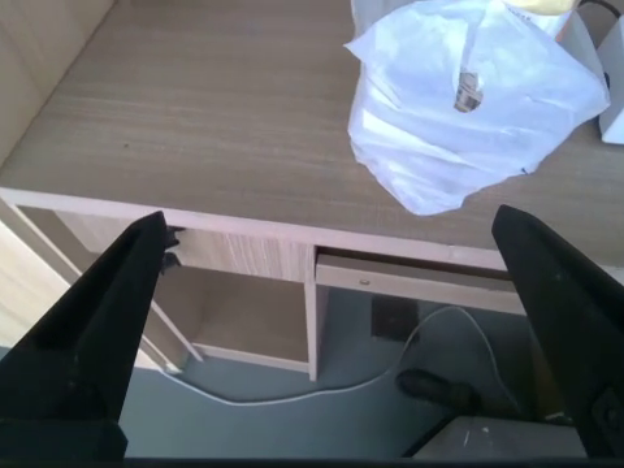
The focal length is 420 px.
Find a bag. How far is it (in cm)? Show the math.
Location: (477, 95)
Opposite edges: (352, 107), (606, 107)
Size in the image = 606 - 352 = 254 px
Physical size ≈ 18.8 cm
Distance = focal length * physical size / size in the image = 420 * 18.8 / 254 = 31.1 cm
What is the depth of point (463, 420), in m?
0.879
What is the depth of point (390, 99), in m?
0.304
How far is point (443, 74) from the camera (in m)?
0.280
